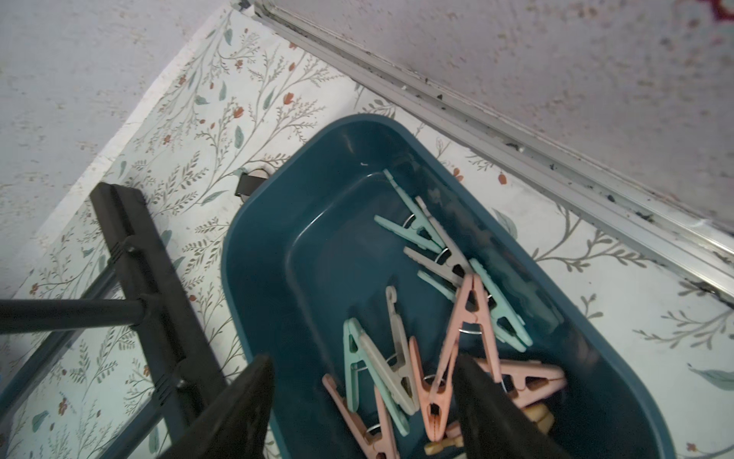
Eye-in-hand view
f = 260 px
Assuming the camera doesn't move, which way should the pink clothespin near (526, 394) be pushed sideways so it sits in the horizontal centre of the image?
Left.
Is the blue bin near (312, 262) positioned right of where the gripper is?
Nope.
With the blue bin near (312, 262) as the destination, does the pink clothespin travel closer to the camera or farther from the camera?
Farther.
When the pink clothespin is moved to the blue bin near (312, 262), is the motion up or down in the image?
Up.
